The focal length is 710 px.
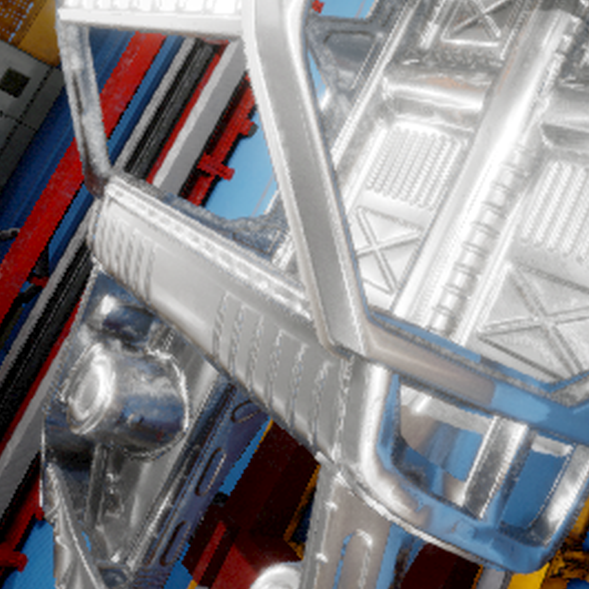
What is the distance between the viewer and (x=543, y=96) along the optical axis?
238 centimetres

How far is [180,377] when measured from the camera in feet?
9.28

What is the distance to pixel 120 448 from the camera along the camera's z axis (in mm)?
2967

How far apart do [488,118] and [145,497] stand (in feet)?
6.05

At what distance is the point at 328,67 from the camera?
3022 millimetres

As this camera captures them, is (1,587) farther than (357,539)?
Yes

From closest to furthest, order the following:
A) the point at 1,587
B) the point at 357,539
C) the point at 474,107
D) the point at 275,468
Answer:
the point at 357,539 < the point at 474,107 < the point at 275,468 < the point at 1,587

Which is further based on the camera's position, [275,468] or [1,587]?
[1,587]

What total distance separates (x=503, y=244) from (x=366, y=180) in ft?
2.95

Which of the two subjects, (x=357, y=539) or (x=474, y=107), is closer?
(x=357, y=539)

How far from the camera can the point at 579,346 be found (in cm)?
212

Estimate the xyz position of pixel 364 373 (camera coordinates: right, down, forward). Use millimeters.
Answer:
(143, 140, 1399)

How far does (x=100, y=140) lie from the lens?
2.54 metres

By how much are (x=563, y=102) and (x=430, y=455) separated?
4.75ft

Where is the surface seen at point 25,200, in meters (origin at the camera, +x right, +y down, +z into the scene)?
(-2.59, -1.02, 7.63)

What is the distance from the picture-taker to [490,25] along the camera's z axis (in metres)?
2.85

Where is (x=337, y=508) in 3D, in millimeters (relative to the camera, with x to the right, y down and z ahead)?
(102, 407, 1515)

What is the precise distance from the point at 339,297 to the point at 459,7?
7.44 feet

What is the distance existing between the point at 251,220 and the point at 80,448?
3.45 ft

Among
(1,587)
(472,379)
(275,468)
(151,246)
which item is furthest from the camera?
(1,587)

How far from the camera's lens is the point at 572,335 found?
2.15 metres

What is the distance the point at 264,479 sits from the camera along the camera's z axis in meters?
2.96

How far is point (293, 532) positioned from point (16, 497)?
90.7 inches
